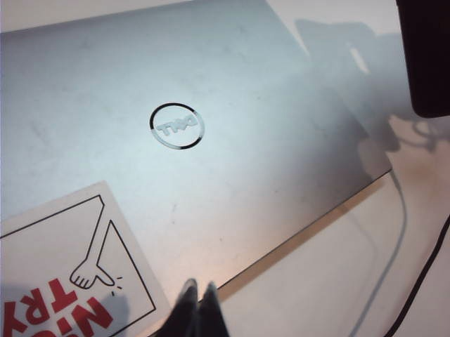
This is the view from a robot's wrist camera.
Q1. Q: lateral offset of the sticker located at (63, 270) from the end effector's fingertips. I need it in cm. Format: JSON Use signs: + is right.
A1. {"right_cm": -8.4}

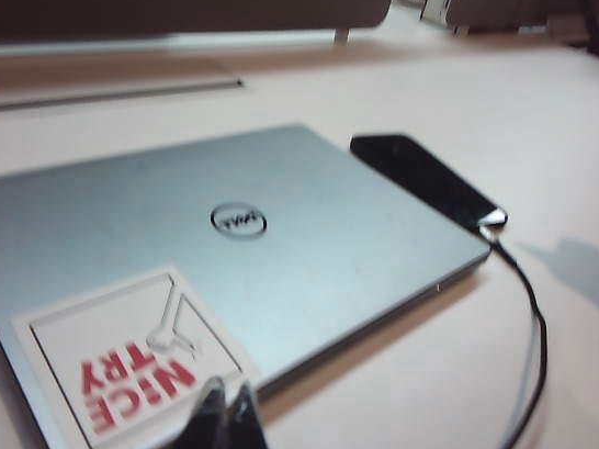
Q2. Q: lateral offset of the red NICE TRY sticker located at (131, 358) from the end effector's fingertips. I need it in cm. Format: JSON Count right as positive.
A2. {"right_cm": -6.3}

